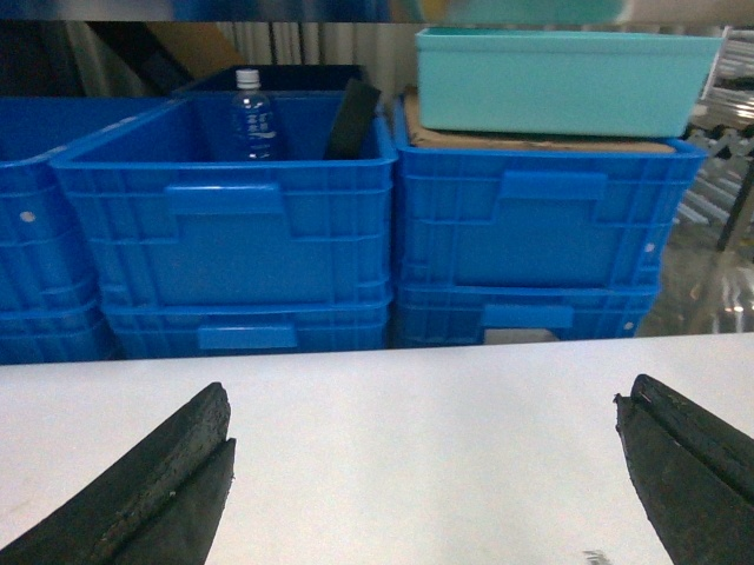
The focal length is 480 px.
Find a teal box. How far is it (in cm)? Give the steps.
Location: (569, 82)
Edges: (418, 77), (701, 87)
Apparent span = sqrt((701 - 418)^2 + (87 - 77)^2) = 283 px
Physical span: about 29.9 cm
Distance = focal length * physical span / apparent span = 480 * 29.9 / 283 = 50.7 cm
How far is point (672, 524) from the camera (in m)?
0.087
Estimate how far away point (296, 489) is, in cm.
37.5
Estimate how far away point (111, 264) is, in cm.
47.3
